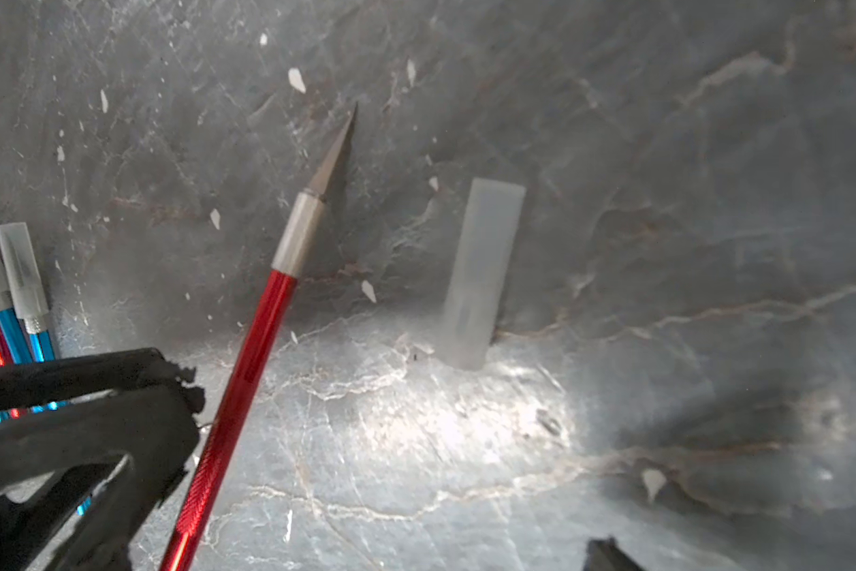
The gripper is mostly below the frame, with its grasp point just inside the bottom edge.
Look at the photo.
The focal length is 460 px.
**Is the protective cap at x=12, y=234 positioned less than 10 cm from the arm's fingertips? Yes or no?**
No

